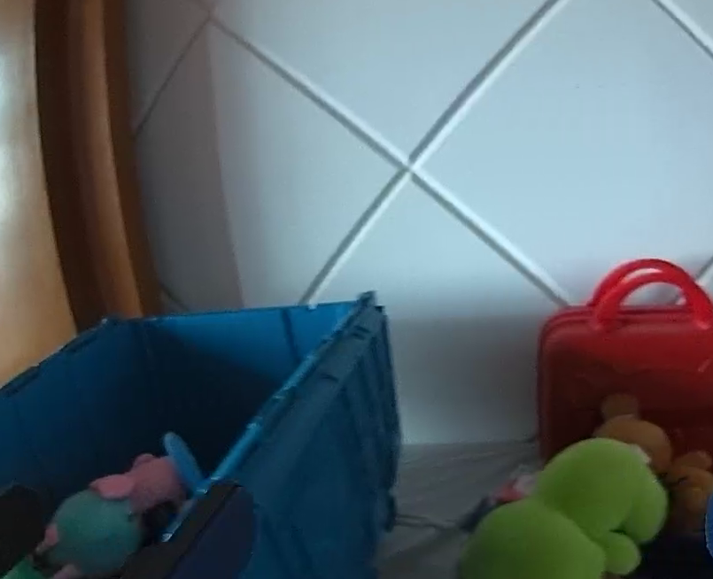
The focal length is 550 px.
What's the z-distance of the surface at column 542, row 41 from the camera?
1) 66.0 cm
2) 104.0 cm
1
What's the z-distance of the surface at column 349, row 351 from the camera?
1) 100.8 cm
2) 13.5 cm
3) 26.3 cm
4) 51.5 cm
4
What's the z-distance of the surface at column 680, row 69 from the camera?
1) 121.8 cm
2) 242.0 cm
3) 480.7 cm
4) 61.3 cm
4
What's the z-distance of the surface at column 68, row 571 from the camera?
1) 42.3 cm
2) 144.0 cm
3) 78.1 cm
4) 23.0 cm
1
